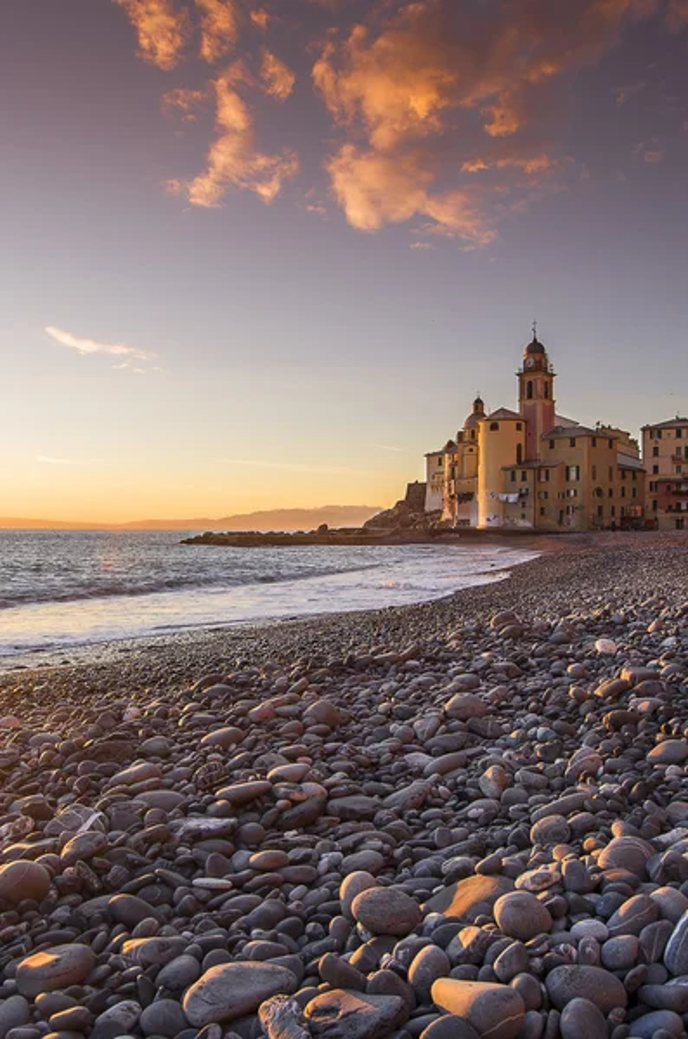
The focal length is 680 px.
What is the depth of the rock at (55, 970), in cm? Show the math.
Opposite edges: (15, 980), (95, 957)
Real size ≈ 29.0 cm
Apparent size = √((95 − 15)² + (980 − 957)²) = 83 px
Distance = focal length × real size / apparent size = 680 × 29.0 / 83 = 237.6 cm
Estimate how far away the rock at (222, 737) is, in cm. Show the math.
Opposite edges: (200, 746), (242, 731)
Real size ≈ 30.8 cm
Apparent size = √((242 − 200)² + (746 − 731)²) = 45 px
Distance = focal length × real size / apparent size = 680 × 30.8 / 45 = 465.4 cm
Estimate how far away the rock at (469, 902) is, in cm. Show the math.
Opposite edges: (425, 912), (509, 879)
Real size ≈ 34.8 cm
Apparent size = √((509 − 425)² + (912 − 879)²) = 90 px
Distance = focal length × real size / apparent size = 680 × 34.8 / 90 = 262.9 cm
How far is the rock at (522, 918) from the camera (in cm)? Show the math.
Opposite edges: (493, 916), (551, 916)
Real size ≈ 20.0 cm
Apparent size = 551 − 493 = 58 px
Distance = focal length × real size / apparent size = 680 × 20.0 / 58 = 234.5 cm
